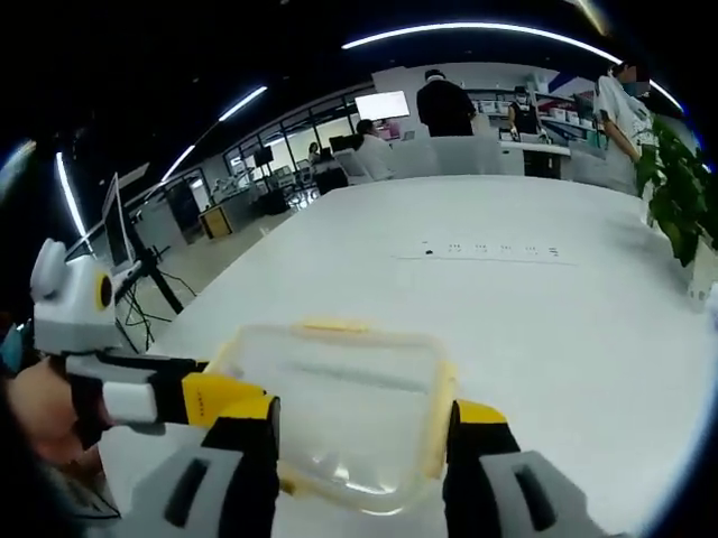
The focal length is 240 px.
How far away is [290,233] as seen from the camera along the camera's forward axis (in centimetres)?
61.8

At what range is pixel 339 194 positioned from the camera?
0.885 m

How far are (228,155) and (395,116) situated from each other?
518.5cm

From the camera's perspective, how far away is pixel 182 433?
0.583 ft

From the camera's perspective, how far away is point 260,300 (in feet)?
1.203

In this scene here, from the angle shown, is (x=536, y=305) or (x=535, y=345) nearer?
(x=535, y=345)

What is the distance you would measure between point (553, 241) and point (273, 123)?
21.233 feet

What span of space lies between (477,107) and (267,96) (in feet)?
13.785

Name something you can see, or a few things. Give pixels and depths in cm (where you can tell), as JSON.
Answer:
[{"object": "latch", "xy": [441, 409]}, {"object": "container", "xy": [338, 409], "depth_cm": 16.8}]

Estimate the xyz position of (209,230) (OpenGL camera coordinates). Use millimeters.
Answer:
(-3371, 1304, -4363)

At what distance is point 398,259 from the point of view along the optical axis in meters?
0.360

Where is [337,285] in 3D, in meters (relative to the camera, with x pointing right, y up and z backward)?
(-0.034, 0.005, -0.344)

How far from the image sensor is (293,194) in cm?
488.3

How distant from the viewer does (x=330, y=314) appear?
11.58 inches

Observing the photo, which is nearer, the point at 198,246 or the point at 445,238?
the point at 445,238

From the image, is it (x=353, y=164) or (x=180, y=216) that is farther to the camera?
(x=180, y=216)

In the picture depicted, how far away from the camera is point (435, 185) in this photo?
69.0 centimetres

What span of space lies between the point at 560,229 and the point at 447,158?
59.6 cm
